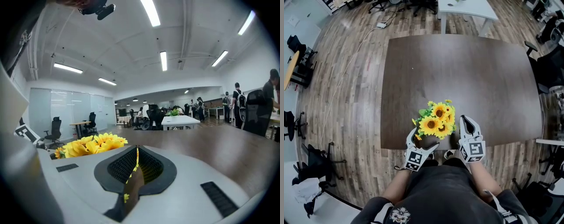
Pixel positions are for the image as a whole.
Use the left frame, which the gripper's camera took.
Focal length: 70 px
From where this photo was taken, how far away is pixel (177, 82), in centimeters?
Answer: I'd estimate 326.4 centimeters.
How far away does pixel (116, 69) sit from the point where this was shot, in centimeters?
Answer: 320.0 centimeters, roughly.
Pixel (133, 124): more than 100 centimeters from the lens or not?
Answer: Yes
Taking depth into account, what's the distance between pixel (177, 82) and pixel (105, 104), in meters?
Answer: Roughly 4.686 meters in a straight line.
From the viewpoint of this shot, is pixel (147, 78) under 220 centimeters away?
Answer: No
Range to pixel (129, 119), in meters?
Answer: Close to 3.641 meters.
